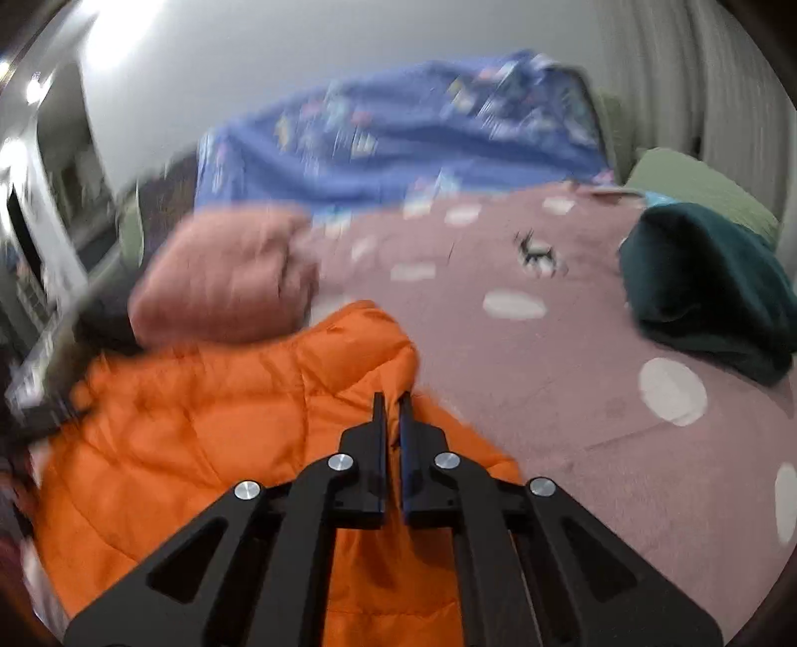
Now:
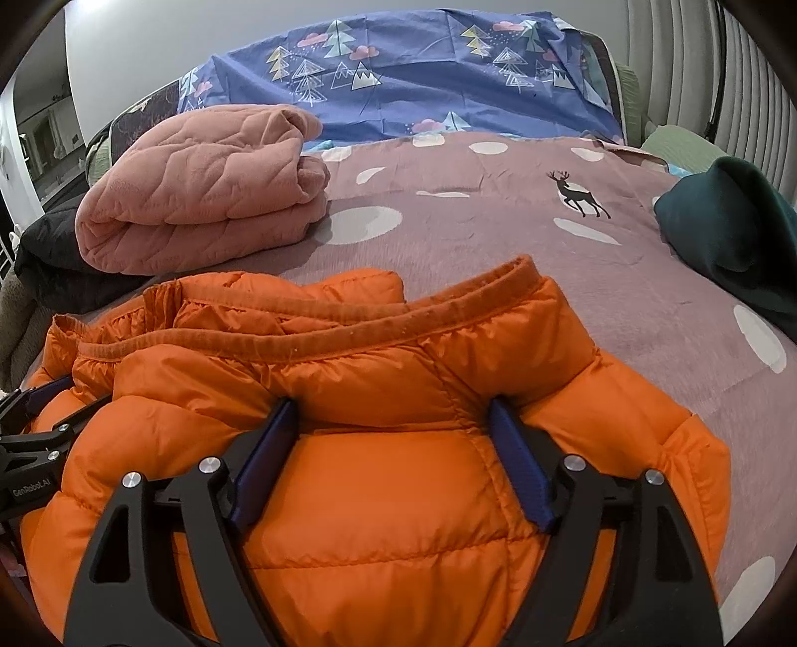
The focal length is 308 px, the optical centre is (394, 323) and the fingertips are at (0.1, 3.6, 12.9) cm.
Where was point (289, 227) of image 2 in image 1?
[280, 322]
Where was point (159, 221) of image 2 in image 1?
[190, 322]
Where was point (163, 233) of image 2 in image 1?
[193, 327]
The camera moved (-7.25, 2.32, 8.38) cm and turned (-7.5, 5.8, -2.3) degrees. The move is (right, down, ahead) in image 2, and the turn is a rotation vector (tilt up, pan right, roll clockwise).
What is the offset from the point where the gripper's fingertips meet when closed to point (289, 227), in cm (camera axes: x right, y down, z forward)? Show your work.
In image 1: (280, 322)
Lens distortion: too large to triangulate
Estimated depth ≈ 19.8 cm
Right of the camera ≈ -7.3 cm
Down from the camera ≈ -6.7 cm
From the fingertips = (right, down, depth) - fingertips = (-7.3, -6.7, 19.8) - (0.1, 3.6, 12.9) = (-7.4, -10.3, 6.9) cm
Between the fingers? no
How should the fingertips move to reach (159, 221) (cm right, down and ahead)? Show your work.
In image 1: (190, 322)
Lens distortion: too large to triangulate
Estimated depth ≈ 16.0 cm
Right of the camera ≈ -16.6 cm
Down from the camera ≈ -7.2 cm
From the fingertips = (right, down, depth) - fingertips = (-16.6, -7.2, 16.0) - (0.1, 3.6, 12.9) = (-16.7, -10.8, 3.1) cm
Between the fingers? no
